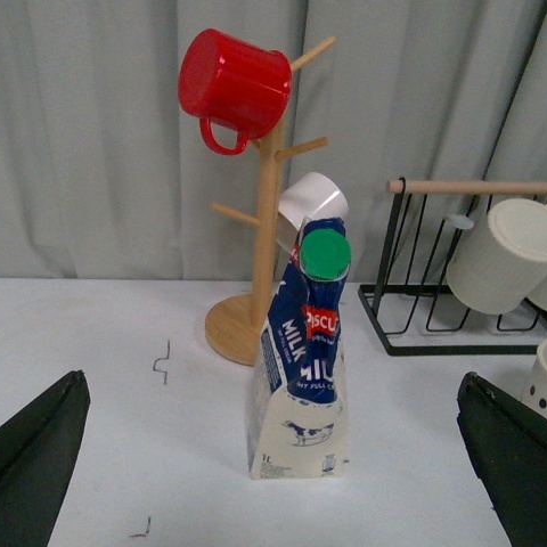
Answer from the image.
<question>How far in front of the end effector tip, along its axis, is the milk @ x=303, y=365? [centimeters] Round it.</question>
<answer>I'd say 12 centimeters.</answer>
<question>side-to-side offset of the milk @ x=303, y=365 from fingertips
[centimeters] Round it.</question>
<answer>My estimate is 4 centimeters to the right.</answer>
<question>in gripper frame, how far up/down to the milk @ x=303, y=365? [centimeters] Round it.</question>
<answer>Move 10 centimeters down.</answer>
